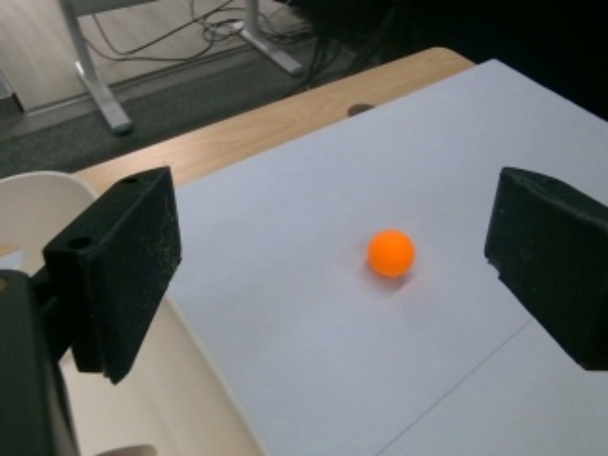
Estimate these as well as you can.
the surface at <451, 71> or the ball located at <392, 253> farther away - The surface at <451, 71>
sensor-to-surface at <399, 335> distance - 328 mm
proximity winner the surface at <303, 316> vs the surface at <76, 244> - The surface at <76, 244>
distance to the surface at <27, 21> minus distance to the surface at <331, 276> - 1677 mm
lens-to-surface at <333, 346> distance - 319 mm
